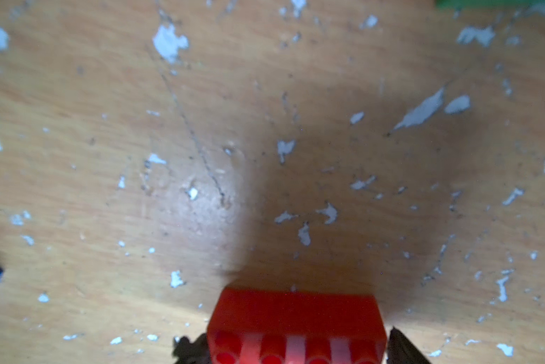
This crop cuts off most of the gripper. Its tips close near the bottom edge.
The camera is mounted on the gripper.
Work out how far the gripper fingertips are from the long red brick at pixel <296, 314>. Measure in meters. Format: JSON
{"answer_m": 0.015}
